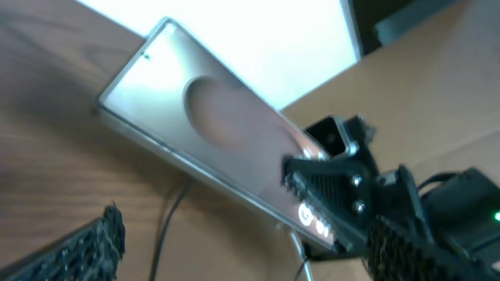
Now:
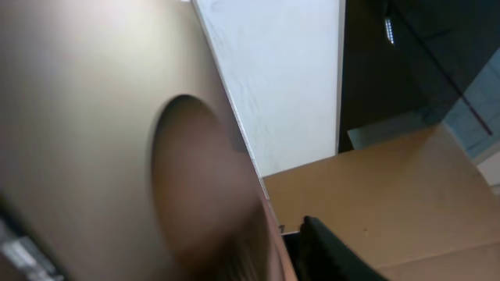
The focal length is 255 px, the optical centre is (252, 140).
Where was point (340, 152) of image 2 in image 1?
[365, 55]
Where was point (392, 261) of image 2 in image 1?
[435, 152]
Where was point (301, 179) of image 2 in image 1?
[327, 96]
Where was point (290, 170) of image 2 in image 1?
[314, 89]
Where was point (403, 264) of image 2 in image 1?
[448, 152]
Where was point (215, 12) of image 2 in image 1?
out of view
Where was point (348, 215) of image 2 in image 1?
[382, 119]
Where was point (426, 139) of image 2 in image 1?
[464, 9]
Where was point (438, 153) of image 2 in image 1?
[482, 22]
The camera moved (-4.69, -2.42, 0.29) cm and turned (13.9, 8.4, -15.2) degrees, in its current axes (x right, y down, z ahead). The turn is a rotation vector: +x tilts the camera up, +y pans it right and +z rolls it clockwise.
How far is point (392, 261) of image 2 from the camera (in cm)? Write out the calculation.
Same point in image 1: (435, 152)
Lens distortion: small
Without the rotation = (435, 152) rotated by (-13.9, -8.4, 15.2) degrees = (376, 254)
Parallax in x = 376 − 392 = -16 px
Pixels from centre = 376 − 252 = 124 px
Depth = (focal length × move right − pixels from centre × move ahead) / parallax = (255 × (-4.69) − 124 × 0.29) / (-16) = (-1195.95 − 35.96) / (-16) = -1231.91 / (-16) = 77.0 cm
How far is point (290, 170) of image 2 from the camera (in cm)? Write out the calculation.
Same point in image 1: (314, 89)
Lens distortion: small
Without the rotation = (314, 89) rotated by (-13.9, -8.4, 15.2) degrees = (278, 164)
Parallax in x = 278 − 290 = -12 px
Pixels from centre = 278 − 252 = 26 px
Depth = (focal length × move right − pixels from centre × move ahead) / parallax = (255 × (-4.69) − 26 × 0.29) / (-12) = (-1195.95 − 7.54) / (-12) = -1203.49 / (-12) = 100.3 cm
